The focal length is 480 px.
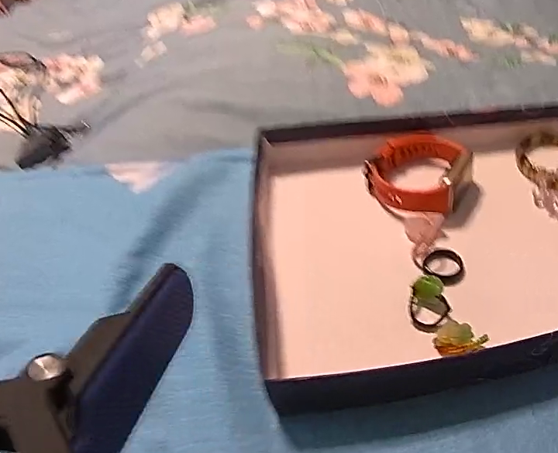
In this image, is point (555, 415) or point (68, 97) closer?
point (555, 415)

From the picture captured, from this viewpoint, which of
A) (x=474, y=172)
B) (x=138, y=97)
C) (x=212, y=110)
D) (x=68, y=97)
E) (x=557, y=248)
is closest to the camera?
(x=557, y=248)

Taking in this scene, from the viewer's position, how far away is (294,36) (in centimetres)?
60.8

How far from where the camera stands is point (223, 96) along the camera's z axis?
52.4 cm

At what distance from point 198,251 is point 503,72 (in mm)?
505

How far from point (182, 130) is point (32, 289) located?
27.8 centimetres

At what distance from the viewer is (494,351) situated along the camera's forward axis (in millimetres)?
171

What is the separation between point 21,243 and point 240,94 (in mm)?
312

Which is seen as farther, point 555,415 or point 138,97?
point 138,97

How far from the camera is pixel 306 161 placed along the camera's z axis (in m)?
0.32

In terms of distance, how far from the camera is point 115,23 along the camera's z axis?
88.8 centimetres

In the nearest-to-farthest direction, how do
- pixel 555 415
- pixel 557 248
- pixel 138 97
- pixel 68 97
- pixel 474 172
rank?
1. pixel 555 415
2. pixel 557 248
3. pixel 474 172
4. pixel 138 97
5. pixel 68 97

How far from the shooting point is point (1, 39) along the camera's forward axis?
92.9 centimetres

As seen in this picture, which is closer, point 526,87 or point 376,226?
point 376,226

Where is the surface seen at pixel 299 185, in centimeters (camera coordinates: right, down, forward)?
(1.3, -2.7, 31.3)

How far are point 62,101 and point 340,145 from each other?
56.3 centimetres

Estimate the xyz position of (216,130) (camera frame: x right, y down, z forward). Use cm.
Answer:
(-6.7, -9.8, 49.2)

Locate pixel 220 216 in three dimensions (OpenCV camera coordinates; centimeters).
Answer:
(-3.6, -0.6, 29.6)

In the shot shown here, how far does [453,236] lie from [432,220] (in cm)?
1.6

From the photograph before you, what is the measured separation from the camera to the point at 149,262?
26.9 centimetres

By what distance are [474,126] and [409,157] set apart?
0.06m

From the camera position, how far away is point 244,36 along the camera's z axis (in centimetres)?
61.7

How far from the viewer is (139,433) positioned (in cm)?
19.3
